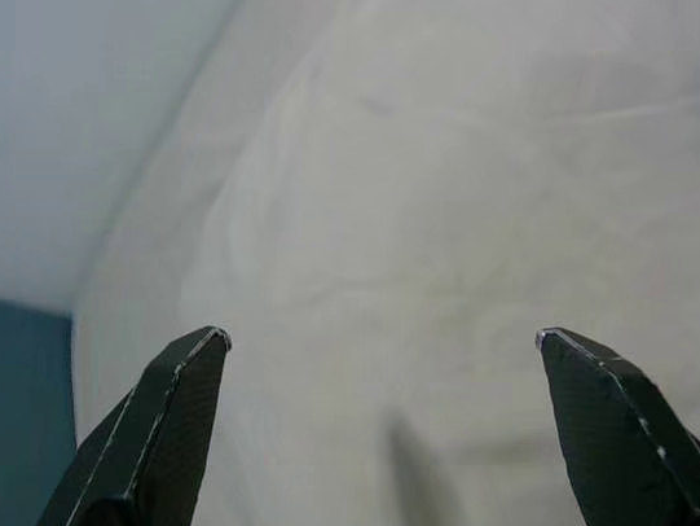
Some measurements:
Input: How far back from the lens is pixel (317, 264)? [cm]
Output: 24.9 cm
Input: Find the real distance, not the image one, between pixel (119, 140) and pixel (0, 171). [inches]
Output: 7.7 in
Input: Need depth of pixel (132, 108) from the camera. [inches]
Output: 35.5 in
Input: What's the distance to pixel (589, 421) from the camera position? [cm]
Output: 8.9 cm
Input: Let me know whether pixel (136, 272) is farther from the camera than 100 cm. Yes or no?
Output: no
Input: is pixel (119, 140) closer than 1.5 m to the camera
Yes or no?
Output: yes
